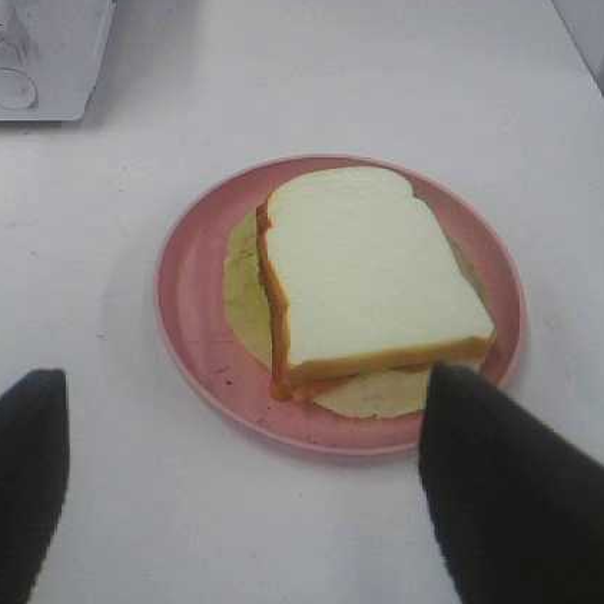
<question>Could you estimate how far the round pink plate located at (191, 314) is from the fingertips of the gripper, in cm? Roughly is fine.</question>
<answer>Approximately 30 cm.</answer>
